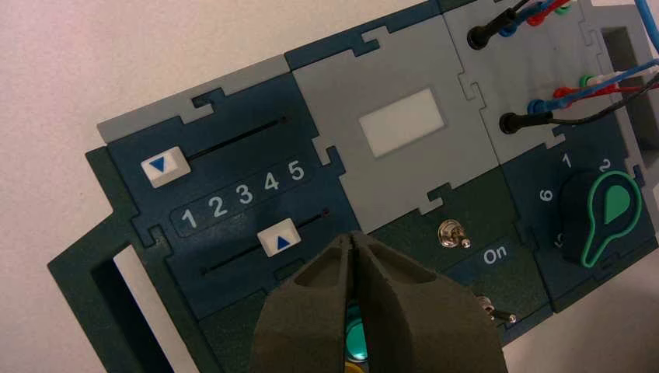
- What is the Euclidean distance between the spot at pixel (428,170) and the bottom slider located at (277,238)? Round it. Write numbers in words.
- ten centimetres
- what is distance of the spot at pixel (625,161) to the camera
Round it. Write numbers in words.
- twenty-three centimetres
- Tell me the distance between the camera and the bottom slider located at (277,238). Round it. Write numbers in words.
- seventeen centimetres
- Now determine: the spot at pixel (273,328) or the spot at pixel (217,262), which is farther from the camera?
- the spot at pixel (217,262)
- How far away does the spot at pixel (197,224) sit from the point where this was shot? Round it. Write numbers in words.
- seventeen centimetres
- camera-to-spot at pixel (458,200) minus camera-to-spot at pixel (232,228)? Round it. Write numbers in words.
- three centimetres
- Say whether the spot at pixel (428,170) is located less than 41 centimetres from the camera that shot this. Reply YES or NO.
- YES
